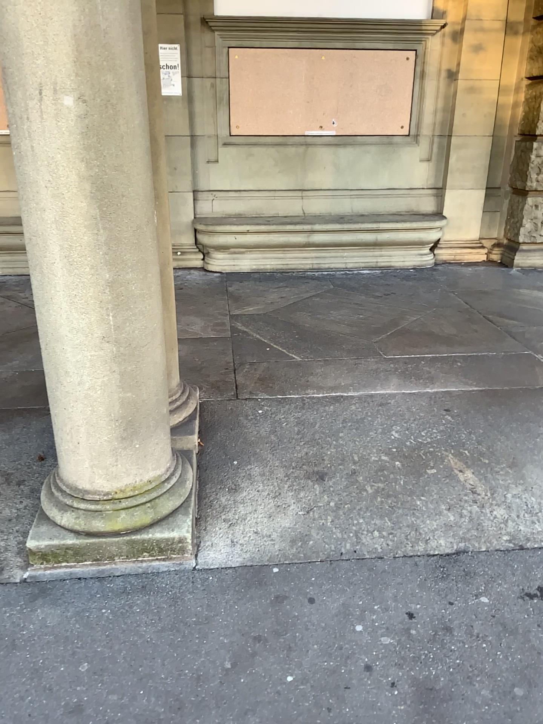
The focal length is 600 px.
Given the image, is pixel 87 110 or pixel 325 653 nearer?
pixel 87 110

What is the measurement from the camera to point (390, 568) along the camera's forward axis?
212 cm

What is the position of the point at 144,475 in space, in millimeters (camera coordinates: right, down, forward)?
(-454, 436, 2156)

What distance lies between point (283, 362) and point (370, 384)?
610 mm

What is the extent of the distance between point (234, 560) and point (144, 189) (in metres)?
1.32

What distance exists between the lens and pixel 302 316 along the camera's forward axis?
4625 mm

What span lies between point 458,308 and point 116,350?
3489mm

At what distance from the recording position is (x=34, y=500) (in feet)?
8.28

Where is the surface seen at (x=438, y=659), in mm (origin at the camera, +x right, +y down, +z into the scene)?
(499, 906, 1777)

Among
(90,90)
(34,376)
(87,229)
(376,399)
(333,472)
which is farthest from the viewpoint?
(34,376)

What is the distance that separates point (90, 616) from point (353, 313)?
10.6 feet

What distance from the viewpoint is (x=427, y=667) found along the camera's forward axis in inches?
69.0

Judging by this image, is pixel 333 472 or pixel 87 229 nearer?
pixel 87 229

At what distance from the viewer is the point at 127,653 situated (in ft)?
5.90

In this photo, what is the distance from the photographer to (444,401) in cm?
329

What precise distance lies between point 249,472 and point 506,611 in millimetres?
1168

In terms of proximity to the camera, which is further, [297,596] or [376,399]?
[376,399]

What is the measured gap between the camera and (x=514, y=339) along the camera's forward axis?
4.14m

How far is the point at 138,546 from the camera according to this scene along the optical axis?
2.13m

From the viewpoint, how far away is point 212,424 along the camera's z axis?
10.1ft

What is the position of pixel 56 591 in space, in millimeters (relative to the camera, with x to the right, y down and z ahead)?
(-722, 800, 2020)

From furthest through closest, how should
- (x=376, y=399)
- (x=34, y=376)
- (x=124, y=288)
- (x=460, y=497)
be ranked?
1. (x=34, y=376)
2. (x=376, y=399)
3. (x=460, y=497)
4. (x=124, y=288)

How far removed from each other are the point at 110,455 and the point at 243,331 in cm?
235
